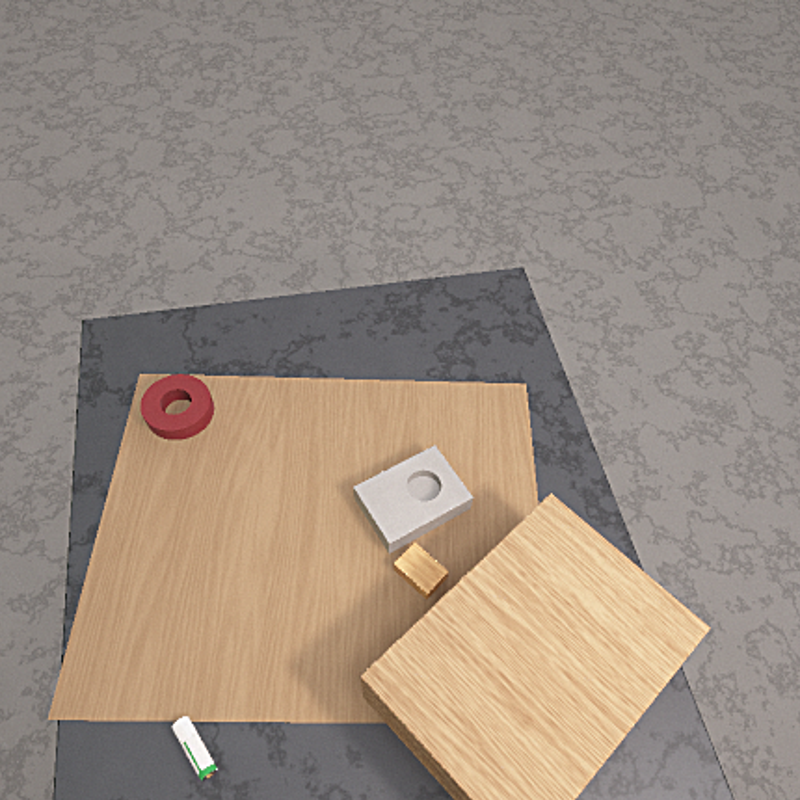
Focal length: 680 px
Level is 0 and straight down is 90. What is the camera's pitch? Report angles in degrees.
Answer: 55 deg
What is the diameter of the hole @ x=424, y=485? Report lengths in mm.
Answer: 34 millimeters
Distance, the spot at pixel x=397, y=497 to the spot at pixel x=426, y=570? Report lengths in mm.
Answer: 76 millimeters
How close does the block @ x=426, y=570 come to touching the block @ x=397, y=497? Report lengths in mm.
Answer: 8 millimeters
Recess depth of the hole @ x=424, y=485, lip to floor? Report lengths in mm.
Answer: 12 millimeters
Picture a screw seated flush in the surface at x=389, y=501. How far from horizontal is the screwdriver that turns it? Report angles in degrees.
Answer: 90 deg
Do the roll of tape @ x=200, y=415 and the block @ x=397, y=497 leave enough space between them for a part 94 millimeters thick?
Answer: yes
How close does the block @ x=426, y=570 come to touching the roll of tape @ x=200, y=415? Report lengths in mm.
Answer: 252 millimeters
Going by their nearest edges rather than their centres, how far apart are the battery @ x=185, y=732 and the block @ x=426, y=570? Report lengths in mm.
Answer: 214 millimeters
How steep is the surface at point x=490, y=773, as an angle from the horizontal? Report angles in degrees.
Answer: 0 deg
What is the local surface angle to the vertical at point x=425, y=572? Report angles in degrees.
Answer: 90 deg
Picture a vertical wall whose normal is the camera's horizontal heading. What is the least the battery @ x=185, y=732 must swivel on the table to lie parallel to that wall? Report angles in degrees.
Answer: 53 deg
